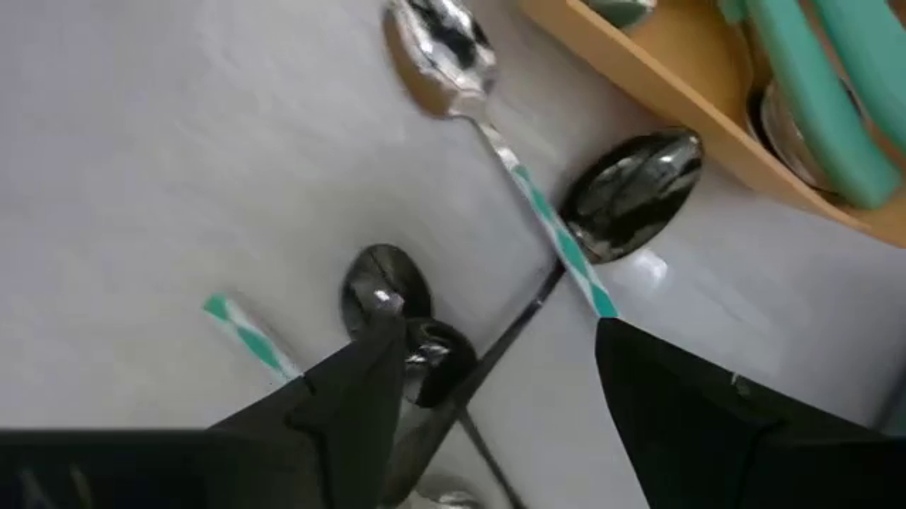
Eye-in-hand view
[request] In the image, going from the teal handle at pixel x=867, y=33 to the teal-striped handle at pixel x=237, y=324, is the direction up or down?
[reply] down
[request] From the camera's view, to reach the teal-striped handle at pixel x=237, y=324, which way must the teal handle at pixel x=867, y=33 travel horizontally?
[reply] left
